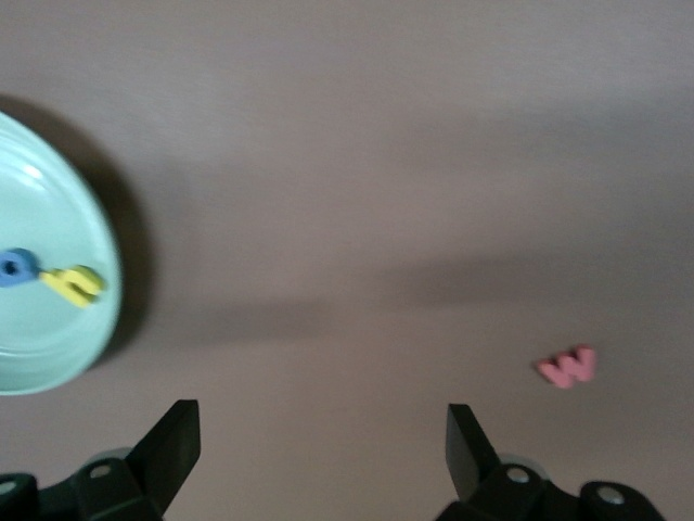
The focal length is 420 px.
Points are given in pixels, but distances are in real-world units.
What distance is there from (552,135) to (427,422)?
0.217 metres

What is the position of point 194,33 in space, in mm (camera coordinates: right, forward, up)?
(-90, 240, 134)

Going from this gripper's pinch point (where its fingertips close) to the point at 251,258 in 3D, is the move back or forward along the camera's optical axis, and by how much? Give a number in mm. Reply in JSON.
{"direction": "forward", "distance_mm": 116}

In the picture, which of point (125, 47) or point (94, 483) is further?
point (125, 47)

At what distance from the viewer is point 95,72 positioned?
248 millimetres

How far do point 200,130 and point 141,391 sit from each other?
0.654 feet

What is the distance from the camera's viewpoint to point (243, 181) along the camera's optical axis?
0.869ft

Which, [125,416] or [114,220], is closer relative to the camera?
[114,220]

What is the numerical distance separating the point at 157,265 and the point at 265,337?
0.288 feet

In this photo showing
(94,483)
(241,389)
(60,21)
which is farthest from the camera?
(241,389)

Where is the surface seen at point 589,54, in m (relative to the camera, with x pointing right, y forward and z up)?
(0.135, 0.235, 0.119)

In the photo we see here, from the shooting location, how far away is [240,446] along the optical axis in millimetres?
330

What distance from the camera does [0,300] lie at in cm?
29.3

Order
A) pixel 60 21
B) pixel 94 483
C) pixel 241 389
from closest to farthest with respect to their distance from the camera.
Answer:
pixel 94 483 < pixel 60 21 < pixel 241 389

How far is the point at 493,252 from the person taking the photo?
0.896 ft

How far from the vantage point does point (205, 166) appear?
10.36 inches

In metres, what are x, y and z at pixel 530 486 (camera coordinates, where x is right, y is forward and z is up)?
(0.043, 0.100, -0.053)

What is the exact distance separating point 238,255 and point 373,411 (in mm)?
152

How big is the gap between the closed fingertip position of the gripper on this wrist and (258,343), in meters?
0.147

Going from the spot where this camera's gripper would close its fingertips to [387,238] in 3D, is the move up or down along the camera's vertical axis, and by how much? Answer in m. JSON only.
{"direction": "up", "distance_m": 0.080}

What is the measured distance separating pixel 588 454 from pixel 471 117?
267 mm

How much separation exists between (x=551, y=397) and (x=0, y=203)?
401 mm

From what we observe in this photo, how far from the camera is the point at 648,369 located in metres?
0.295

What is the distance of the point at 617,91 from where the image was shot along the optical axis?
241 mm

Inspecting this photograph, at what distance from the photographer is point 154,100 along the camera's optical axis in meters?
0.252

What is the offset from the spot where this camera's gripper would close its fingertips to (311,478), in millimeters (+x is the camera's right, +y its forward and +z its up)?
(-21, 172, -109)
